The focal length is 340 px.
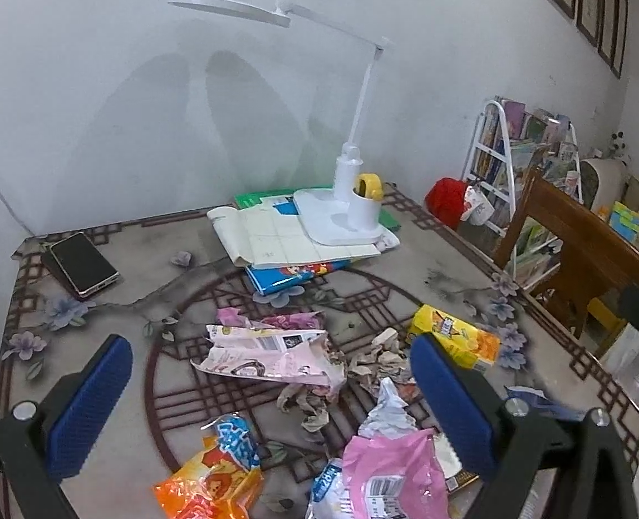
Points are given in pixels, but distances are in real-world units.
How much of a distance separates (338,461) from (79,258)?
494mm

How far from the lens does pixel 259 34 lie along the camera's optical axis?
534 millimetres

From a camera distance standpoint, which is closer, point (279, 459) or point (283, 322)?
point (279, 459)

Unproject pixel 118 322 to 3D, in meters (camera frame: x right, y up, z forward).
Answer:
(-0.277, -0.093, 0.415)

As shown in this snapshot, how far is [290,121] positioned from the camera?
0.68 meters

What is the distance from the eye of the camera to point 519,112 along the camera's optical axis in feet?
3.25

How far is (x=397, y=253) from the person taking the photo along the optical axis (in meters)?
0.65

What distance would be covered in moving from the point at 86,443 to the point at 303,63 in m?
0.71

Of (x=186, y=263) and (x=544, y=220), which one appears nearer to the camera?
(x=186, y=263)

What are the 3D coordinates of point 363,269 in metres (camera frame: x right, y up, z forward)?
(0.077, -0.017, 0.592)

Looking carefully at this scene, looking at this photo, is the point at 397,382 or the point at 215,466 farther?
the point at 397,382

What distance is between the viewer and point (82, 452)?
65mm

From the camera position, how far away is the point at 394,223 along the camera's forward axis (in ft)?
2.34

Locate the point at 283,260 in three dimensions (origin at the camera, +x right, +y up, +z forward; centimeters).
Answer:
(-5.7, -0.1, 53.8)

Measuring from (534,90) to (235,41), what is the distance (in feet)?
4.01

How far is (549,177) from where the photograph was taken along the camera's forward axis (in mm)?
1201

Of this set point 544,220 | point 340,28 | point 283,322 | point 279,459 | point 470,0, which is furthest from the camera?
point 470,0

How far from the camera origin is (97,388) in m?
0.08

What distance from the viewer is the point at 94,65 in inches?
16.34

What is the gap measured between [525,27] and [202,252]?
4.288 ft

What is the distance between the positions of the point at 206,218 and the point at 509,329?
60.4cm

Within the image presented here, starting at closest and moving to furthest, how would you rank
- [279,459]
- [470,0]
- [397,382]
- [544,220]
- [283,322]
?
[279,459], [397,382], [283,322], [544,220], [470,0]

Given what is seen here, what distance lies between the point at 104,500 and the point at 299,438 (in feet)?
0.73
